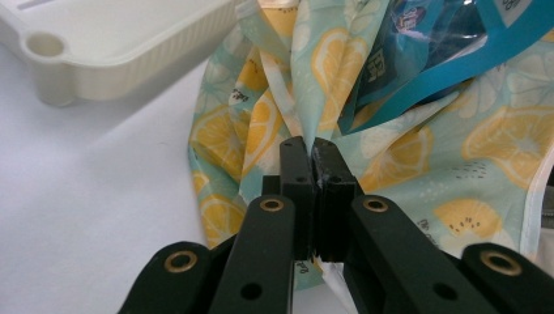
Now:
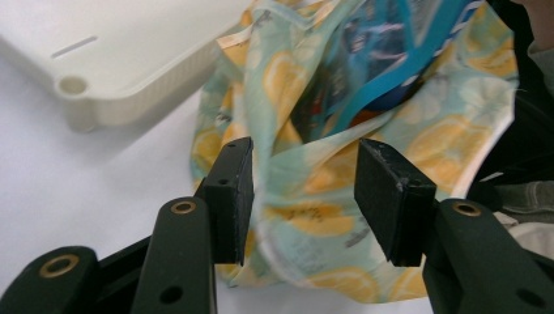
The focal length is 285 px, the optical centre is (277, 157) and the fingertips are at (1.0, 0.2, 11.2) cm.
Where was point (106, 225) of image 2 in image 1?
[85, 223]
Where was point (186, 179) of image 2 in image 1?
[183, 171]
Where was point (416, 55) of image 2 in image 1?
[504, 37]
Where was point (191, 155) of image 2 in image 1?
[189, 142]
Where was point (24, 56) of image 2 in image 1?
out of view
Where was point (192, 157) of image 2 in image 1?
[191, 145]
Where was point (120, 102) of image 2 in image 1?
[108, 72]
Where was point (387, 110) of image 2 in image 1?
[434, 101]
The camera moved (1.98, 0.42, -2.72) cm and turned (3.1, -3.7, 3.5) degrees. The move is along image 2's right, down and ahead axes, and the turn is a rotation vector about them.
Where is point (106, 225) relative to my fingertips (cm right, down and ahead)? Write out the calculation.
Same point in image 1: (85, 223)
Lens distortion: small
Without the rotation = (85, 223) rotated by (-3.1, 3.7, -3.5) degrees = (113, 247)
Disparity in y = 247 - 225 = 22 px
Pixels from centre = 247 - 157 = 90 px
Depth = (focal length × move down - pixels from centre × move ahead) / disparity = (285 × 0.42 - 90 × (-2.72)) / 22 = (119.7 - (-244.8)) / 22 = 364.5 / 22 = 16.6 cm
Right of the camera = (x - centre x) × depth / focal length = (106 - 277) × 16.6 / 285 = -10.0 cm
Down from the camera = (y - centre y) × depth / focal length = (225 - 157) × 16.6 / 285 = 4.0 cm
From the fingertips = (right, down, depth) - fingertips = (-10.0, 4.0, 16.6) - (1.0, 0.2, 11.2) = (-11.0, 3.8, 5.4) cm
Would the fingertips close on that exact spot? no
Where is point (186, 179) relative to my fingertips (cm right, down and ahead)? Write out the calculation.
Same point in image 1: (183, 171)
Lens distortion: small
Without the rotation = (183, 171) rotated by (-3.1, 3.7, -3.5) degrees = (204, 191)
Disparity in x = 204 - 186 = 18 px
Pixels from centre = 204 - 277 = -73 px
Depth = (focal length × move right - pixels from centre × move ahead) / disparity = (285 × 1.98 - (-73) × (-2.72)) / 18 = (564.3 - 198.56) / 18 = 365.74 / 18 = 20.3 cm
Right of the camera = (x - centre x) × depth / focal length = (186 - 277) × 20.3 / 285 = -6.5 cm
Down from the camera = (y - centre y) × depth / focal length = (179 - 157) × 20.3 / 285 = 1.6 cm
From the fingertips = (right, down, depth) - fingertips = (-6.5, 1.6, 20.3) - (1.0, 0.2, 11.2) = (-7.5, 1.4, 9.1) cm
Would the fingertips close on that exact spot? no
